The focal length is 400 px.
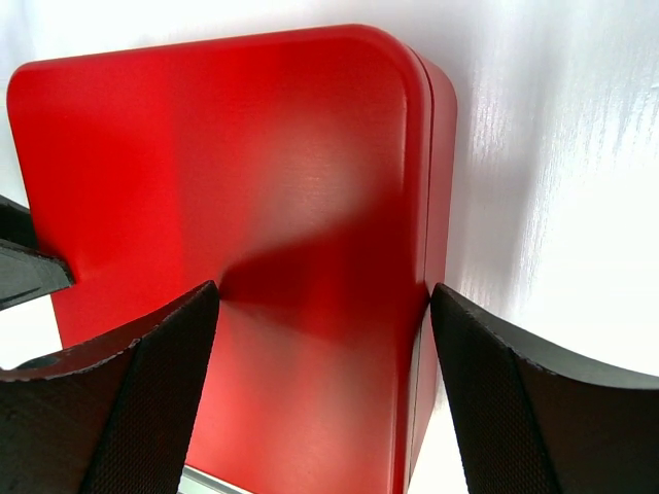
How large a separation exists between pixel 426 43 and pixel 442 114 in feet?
0.160

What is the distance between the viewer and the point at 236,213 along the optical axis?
0.456ft

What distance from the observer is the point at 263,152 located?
0.129 metres

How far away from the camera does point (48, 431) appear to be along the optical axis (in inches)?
2.45

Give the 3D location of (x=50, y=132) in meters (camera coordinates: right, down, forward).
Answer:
(-0.119, -0.048, 0.169)

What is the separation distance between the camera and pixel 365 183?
11.8 centimetres

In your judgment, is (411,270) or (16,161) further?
(16,161)

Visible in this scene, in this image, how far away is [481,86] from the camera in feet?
0.515

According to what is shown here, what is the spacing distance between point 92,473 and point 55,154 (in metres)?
0.146

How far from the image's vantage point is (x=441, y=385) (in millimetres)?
199

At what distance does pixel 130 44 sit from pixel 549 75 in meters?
0.212

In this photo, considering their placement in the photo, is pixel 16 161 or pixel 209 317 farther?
pixel 16 161

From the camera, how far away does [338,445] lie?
0.147 meters

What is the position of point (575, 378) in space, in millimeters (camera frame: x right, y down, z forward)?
(41, 22, 67)

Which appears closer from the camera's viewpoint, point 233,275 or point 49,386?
point 49,386

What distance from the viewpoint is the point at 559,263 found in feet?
0.531

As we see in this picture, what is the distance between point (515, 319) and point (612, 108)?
90 mm
